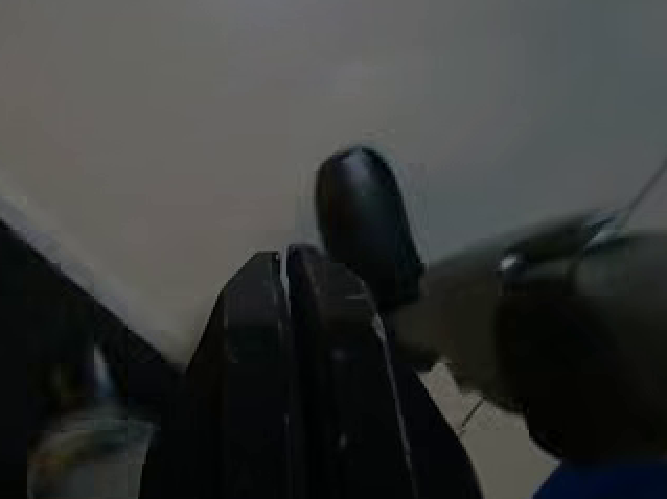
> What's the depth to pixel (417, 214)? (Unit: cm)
73.8cm
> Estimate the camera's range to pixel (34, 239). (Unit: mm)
642mm
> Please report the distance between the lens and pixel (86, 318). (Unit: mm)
678mm
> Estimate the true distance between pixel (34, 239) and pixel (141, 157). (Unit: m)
0.104m
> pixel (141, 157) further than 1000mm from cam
no
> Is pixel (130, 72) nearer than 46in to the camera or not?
yes
